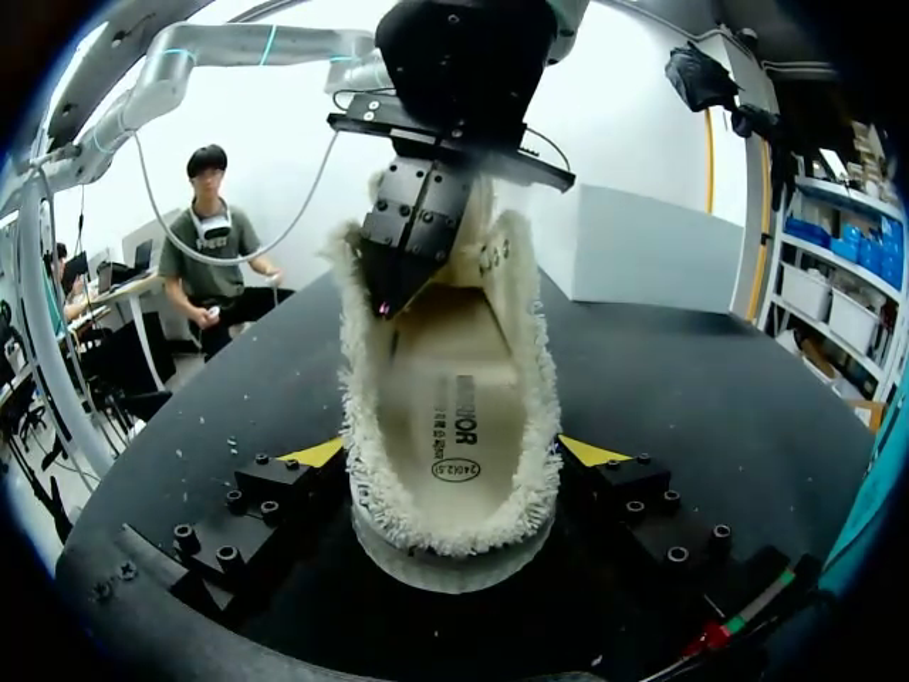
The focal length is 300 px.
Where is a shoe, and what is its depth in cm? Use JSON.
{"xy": [449, 432], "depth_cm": 11.5}
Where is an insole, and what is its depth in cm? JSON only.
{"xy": [480, 408], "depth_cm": 12.7}
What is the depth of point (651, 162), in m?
1.241
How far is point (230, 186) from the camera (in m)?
1.236
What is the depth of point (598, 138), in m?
1.211
